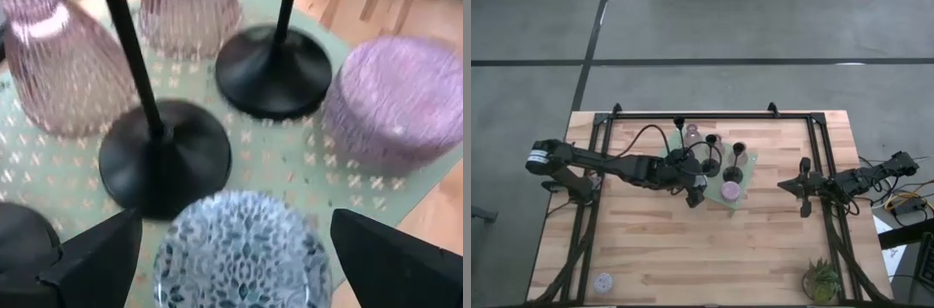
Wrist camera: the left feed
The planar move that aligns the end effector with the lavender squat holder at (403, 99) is 7.5 centimeters to the right and 3.6 centimeters up.
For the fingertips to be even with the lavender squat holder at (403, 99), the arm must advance 4.4 centimeters.
